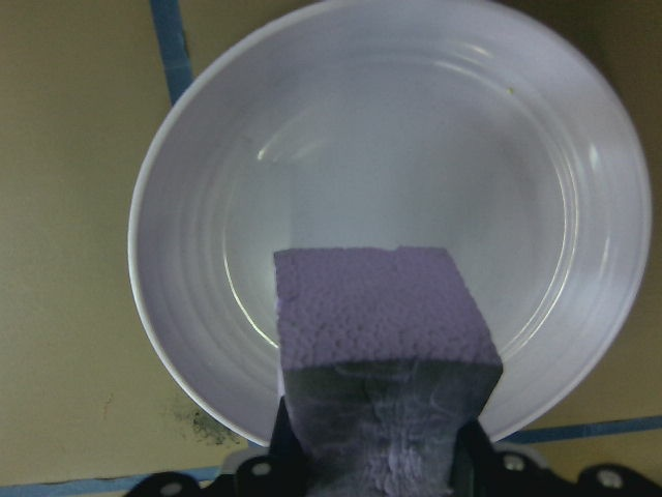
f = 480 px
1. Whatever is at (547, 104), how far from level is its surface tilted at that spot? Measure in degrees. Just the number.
42
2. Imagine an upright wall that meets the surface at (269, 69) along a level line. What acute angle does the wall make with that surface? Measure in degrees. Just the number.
43
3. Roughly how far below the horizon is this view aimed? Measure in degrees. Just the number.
66
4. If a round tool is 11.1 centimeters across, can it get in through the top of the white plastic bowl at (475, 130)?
Yep.
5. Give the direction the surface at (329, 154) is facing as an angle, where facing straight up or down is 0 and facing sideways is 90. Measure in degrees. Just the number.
2
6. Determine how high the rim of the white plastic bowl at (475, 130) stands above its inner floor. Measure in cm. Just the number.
2.3
